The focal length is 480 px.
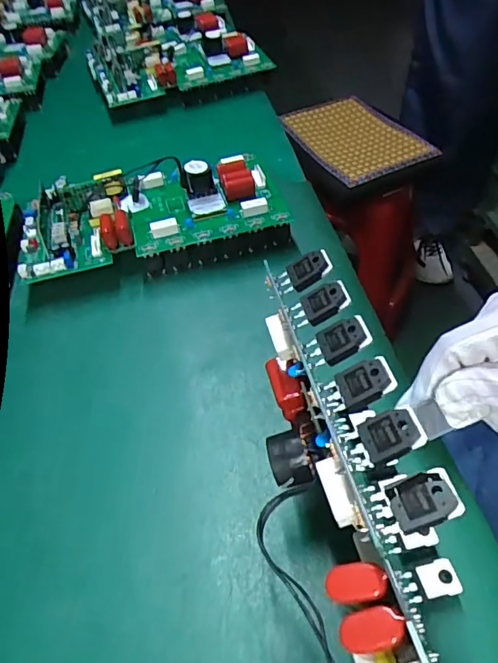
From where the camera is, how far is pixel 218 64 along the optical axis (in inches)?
25.45

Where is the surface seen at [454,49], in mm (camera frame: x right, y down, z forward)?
(426, -586, 1008)

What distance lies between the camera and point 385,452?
0.530 ft

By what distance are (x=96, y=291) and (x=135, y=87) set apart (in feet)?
1.13

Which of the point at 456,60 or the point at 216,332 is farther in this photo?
the point at 456,60

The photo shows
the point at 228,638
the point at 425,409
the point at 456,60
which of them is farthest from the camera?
the point at 456,60

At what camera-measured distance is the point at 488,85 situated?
1.15m

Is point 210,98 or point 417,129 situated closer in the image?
point 210,98

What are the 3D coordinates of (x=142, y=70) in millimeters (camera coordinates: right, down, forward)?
(-139, -340, 632)

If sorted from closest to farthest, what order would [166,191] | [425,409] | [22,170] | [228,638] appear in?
1. [228,638]
2. [425,409]
3. [166,191]
4. [22,170]

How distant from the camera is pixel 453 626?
0.23 m

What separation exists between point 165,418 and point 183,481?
4.4cm

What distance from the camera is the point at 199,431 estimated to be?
312 mm

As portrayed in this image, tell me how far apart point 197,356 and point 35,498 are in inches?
5.41

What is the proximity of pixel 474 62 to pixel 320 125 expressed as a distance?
0.37 m

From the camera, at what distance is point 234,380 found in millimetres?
339

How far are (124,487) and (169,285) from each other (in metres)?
0.18

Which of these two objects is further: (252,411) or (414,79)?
(414,79)

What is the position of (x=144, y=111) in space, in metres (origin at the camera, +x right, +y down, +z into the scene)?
(-0.137, -0.288, 0.634)

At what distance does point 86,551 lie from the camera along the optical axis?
0.880 ft

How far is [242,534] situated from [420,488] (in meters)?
0.14

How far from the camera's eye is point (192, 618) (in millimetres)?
245

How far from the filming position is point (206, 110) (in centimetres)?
62.6
